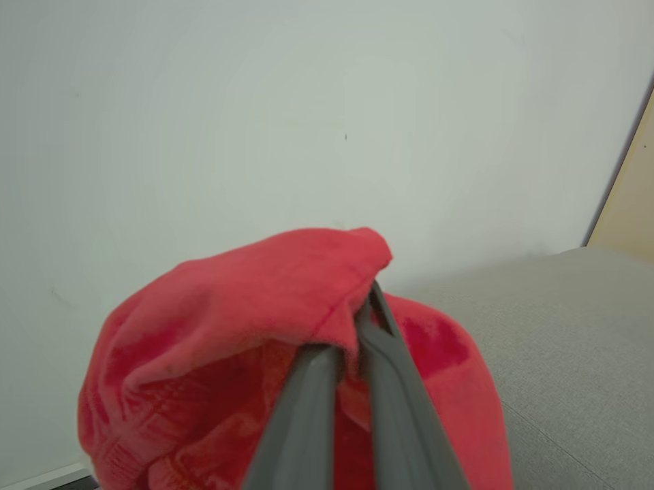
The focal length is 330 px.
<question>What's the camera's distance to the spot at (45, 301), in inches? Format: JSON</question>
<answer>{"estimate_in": 16.1}</answer>
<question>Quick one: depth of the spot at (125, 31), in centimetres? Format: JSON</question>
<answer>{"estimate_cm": 36.4}</answer>
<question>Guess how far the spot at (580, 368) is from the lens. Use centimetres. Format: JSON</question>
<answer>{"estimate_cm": 43.6}</answer>
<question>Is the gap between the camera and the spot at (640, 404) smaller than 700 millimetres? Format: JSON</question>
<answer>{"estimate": true}</answer>
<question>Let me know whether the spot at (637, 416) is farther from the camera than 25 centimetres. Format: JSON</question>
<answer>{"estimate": true}</answer>
